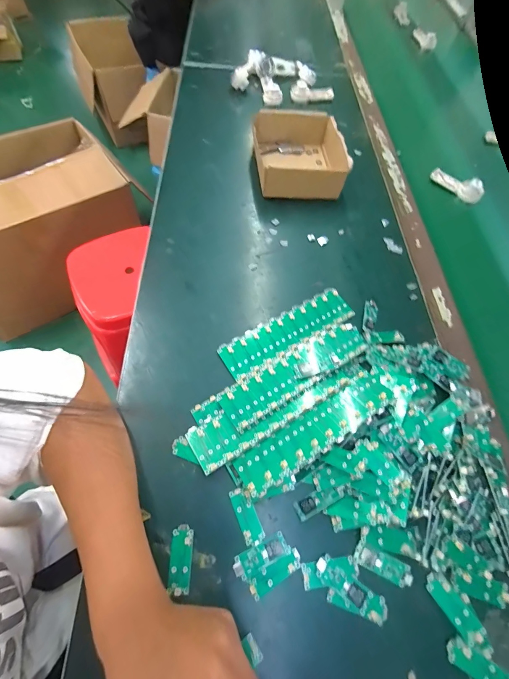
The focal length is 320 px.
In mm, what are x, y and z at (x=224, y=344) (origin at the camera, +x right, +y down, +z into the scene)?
(-37, 6, 393)

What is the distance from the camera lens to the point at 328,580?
0.280 m

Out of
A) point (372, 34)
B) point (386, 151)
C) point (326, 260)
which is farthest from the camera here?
point (372, 34)

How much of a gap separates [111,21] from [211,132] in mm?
1847

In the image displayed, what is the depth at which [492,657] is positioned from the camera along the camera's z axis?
0.261 metres

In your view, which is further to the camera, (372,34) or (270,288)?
(372,34)

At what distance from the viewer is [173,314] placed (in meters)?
0.423

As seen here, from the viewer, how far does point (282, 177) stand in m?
0.501

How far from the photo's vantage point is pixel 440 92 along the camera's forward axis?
3.083 ft

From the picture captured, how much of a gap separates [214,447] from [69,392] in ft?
0.487

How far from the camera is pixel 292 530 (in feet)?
0.992

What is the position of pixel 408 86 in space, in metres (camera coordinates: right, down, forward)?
(0.476, -0.781, 0.978)

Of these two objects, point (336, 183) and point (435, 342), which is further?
point (336, 183)

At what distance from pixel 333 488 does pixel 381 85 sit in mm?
1235

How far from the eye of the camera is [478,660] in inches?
10.23

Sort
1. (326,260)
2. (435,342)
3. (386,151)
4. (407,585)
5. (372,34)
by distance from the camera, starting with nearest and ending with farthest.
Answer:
(407,585) → (435,342) → (326,260) → (386,151) → (372,34)

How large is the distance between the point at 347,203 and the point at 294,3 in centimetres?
125.6

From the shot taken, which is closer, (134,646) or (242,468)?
(134,646)

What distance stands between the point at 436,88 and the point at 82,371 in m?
1.225

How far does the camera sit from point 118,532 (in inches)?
10.17

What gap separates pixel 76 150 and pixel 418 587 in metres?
1.358

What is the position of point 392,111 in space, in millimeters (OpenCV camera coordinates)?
(440, -725, 1007)

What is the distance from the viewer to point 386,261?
0.478 metres
